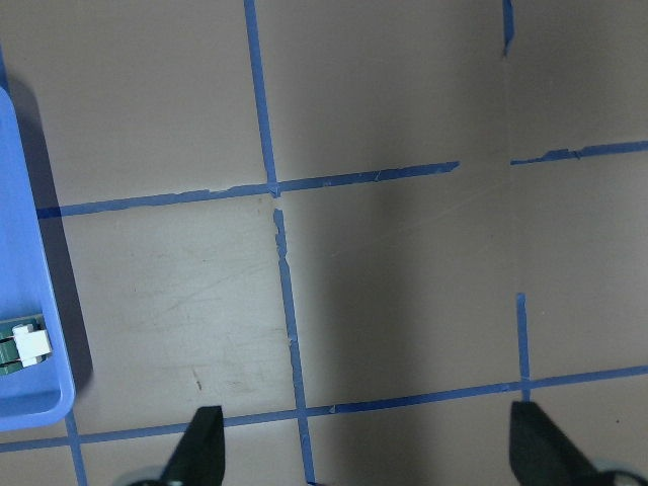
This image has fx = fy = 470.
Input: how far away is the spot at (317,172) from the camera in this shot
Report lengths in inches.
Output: About 18.2 inches
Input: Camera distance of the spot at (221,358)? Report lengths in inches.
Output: About 19.1 inches
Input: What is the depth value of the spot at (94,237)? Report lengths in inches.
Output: About 18.2 inches
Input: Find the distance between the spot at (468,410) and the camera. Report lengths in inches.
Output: About 19.9 inches
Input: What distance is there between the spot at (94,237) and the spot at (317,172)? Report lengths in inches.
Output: About 9.0 inches
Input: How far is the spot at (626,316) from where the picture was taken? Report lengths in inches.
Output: About 19.5 inches
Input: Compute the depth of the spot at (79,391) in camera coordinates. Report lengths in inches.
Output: About 19.1 inches
